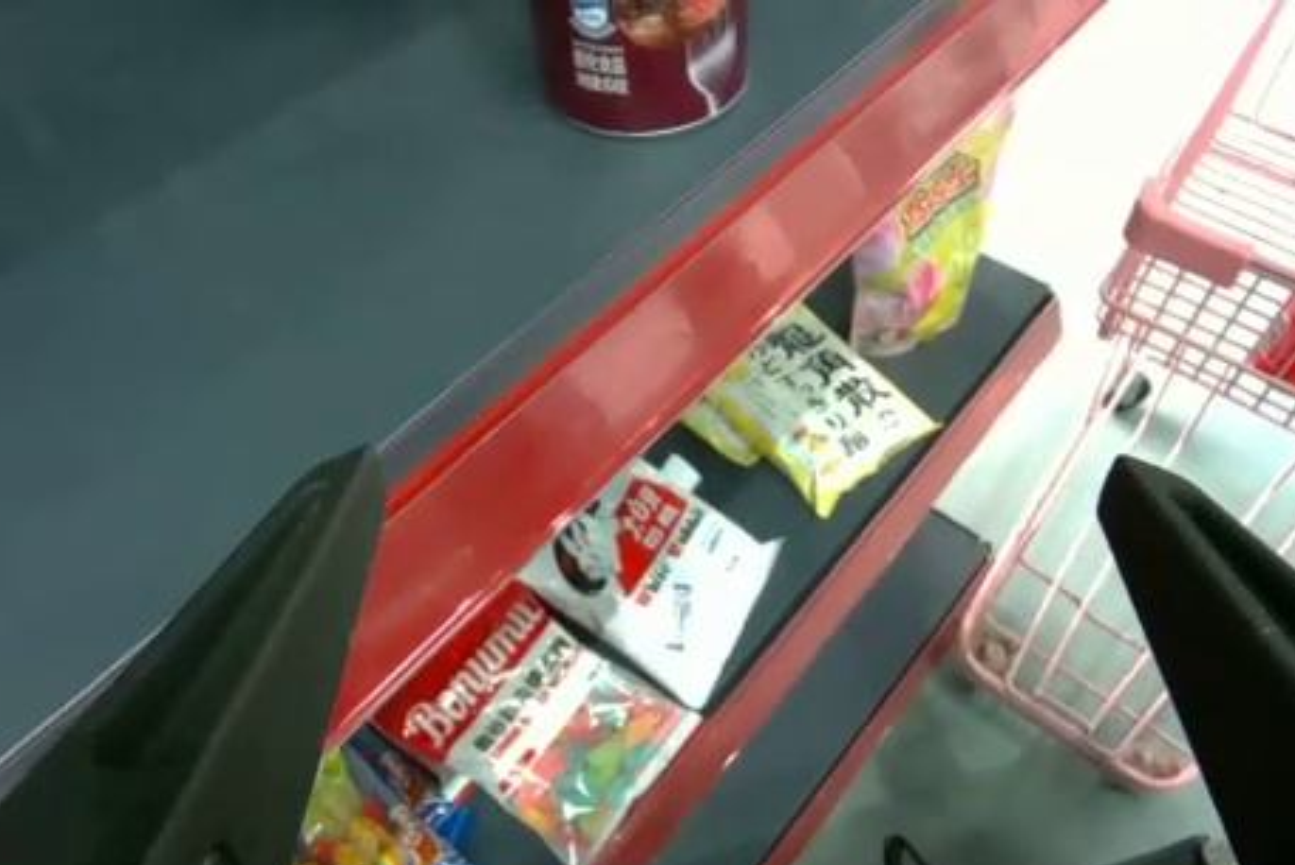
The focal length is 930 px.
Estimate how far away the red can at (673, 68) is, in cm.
28.2
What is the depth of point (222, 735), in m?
0.080
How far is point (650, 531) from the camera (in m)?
0.644
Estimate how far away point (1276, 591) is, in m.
0.098
